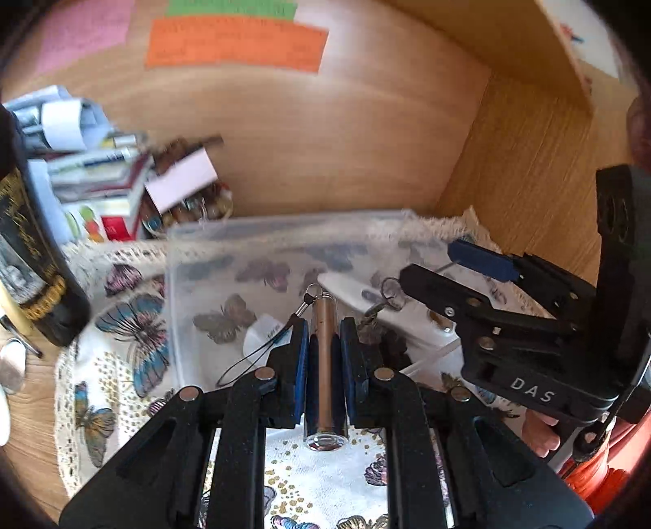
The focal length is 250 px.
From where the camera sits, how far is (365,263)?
30.9cm

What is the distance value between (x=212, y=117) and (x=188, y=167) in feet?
0.28

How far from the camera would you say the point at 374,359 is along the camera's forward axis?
88 mm

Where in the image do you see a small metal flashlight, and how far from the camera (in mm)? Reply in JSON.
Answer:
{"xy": [324, 366], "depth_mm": 96}

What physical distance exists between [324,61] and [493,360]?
32.8 centimetres

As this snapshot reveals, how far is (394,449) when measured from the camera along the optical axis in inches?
1.90

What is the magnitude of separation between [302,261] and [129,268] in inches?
7.41

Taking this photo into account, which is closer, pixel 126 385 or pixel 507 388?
pixel 507 388

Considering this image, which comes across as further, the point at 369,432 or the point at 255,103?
the point at 255,103

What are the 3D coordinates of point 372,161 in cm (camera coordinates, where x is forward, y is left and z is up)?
(36.4, -7.3, 16.0)

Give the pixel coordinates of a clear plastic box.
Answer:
(191, 260)

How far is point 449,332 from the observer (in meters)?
0.20

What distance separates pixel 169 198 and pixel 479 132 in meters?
0.50

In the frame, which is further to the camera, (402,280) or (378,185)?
(378,185)

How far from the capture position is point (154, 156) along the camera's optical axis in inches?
8.39

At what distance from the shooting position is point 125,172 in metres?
0.15

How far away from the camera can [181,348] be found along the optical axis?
110 millimetres

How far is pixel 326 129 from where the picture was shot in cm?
30.2

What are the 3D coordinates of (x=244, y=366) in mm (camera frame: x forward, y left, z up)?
(178, 64, -81)
